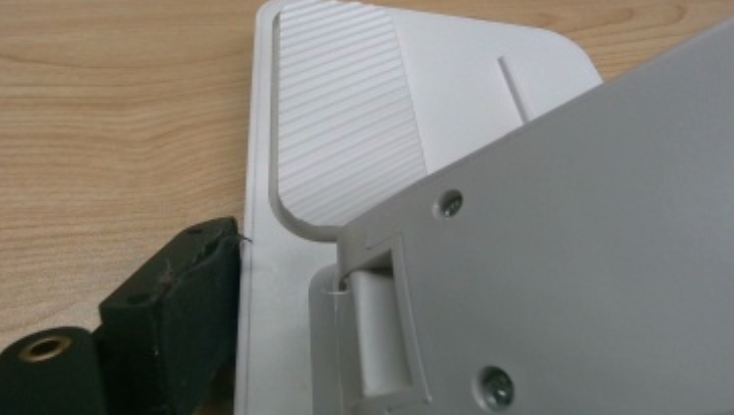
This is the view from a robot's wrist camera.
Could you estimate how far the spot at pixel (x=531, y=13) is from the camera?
8.0 in.
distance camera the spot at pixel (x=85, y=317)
Looks like 3.9 in.
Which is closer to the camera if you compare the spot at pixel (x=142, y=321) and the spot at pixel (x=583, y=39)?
Closer: the spot at pixel (x=142, y=321)
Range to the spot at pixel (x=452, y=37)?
Around 6.1 in.
